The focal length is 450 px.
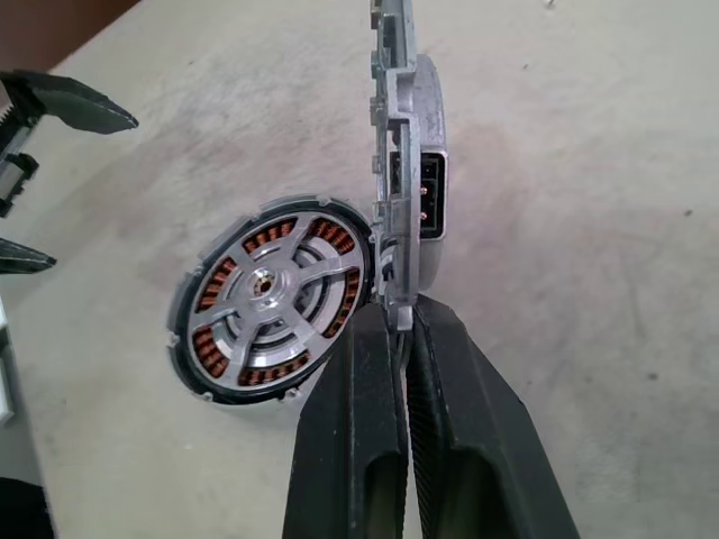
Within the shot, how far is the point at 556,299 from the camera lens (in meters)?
0.159

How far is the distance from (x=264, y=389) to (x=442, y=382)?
10.9 cm

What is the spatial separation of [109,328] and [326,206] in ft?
0.491

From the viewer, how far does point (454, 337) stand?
0.077 meters

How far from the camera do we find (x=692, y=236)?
149 mm

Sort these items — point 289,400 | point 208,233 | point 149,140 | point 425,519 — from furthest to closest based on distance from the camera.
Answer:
point 149,140
point 208,233
point 289,400
point 425,519

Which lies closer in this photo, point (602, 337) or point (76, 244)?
point (602, 337)

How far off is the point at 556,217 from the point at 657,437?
0.083 meters

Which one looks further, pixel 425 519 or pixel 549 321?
pixel 549 321

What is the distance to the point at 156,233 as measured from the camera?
0.914ft

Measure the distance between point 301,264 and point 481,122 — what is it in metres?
0.111

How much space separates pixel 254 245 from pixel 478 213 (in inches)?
3.79

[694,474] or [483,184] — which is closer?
[694,474]

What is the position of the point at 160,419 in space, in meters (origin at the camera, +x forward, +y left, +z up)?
(0.198, 0.086, -0.066)

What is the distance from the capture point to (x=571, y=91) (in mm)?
202

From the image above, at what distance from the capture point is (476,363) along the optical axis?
0.072 metres

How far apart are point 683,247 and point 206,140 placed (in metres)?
0.283

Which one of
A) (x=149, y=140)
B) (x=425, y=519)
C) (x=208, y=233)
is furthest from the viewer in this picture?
(x=149, y=140)

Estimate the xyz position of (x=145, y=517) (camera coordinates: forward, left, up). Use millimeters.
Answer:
(175, 82, -97)

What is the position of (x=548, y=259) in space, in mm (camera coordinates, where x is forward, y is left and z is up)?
(167, -72, 4)

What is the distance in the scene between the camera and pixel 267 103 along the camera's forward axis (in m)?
0.305

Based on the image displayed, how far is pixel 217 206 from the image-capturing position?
26.8cm

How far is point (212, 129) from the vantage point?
1.040 feet
